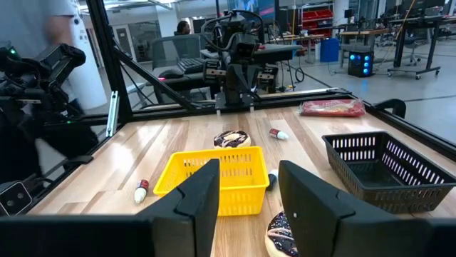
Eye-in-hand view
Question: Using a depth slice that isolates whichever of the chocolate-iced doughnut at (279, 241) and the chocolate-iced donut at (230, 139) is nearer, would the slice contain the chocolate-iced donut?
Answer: No.

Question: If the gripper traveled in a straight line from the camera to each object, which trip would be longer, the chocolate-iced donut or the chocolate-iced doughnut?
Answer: The chocolate-iced donut.

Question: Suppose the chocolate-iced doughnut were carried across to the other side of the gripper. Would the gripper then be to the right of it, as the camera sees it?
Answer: Yes.

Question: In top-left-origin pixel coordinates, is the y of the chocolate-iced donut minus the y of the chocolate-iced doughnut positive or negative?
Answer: Negative.

